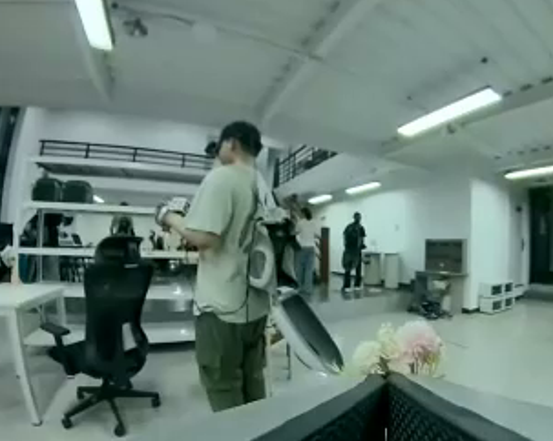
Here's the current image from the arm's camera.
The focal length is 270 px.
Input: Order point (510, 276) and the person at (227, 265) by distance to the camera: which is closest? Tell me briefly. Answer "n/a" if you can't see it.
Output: Of point (510, 276) and the person at (227, 265), the camera is closer to the person at (227, 265).
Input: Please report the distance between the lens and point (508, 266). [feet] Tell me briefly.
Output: Point (508, 266) is at a depth of 12.9 ft.
